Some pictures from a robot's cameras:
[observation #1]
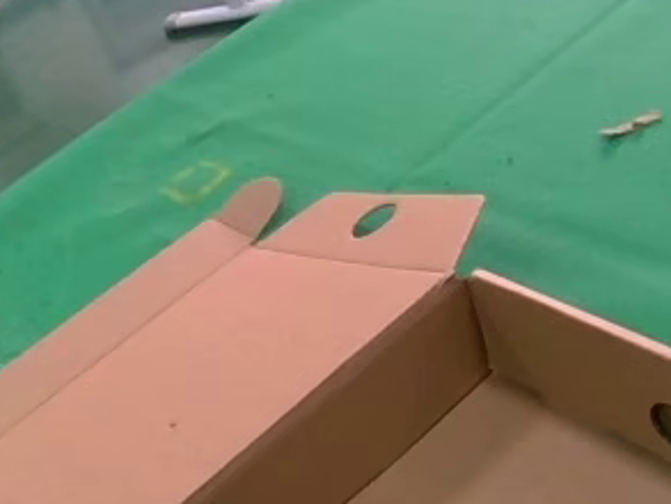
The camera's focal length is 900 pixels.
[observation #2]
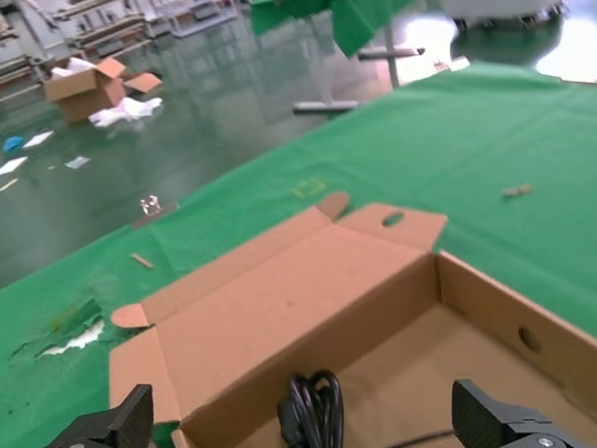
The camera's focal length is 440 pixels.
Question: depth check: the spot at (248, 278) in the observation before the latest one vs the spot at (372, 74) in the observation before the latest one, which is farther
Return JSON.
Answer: {"estimate": "spot at (372, 74) in the observation before the latest one"}

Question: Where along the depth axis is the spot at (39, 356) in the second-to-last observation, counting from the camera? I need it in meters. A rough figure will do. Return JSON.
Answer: {"estimate_m": 0.48}

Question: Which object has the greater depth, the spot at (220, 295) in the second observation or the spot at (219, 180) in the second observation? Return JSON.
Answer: {"estimate": "spot at (219, 180) in the second observation"}

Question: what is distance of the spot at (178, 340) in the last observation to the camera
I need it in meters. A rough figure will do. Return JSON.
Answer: {"estimate_m": 0.41}

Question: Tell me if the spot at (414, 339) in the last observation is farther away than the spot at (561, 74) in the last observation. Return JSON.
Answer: {"estimate": false}

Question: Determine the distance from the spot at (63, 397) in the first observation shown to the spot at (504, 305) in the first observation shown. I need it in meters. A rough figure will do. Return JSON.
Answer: {"estimate_m": 0.23}

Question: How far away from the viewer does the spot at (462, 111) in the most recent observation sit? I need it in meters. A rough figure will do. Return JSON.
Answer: {"estimate_m": 0.66}

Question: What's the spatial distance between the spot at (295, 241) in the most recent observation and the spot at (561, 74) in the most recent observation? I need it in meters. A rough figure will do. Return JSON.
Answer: {"estimate_m": 0.52}

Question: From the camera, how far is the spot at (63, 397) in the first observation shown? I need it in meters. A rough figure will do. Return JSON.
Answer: {"estimate_m": 0.45}

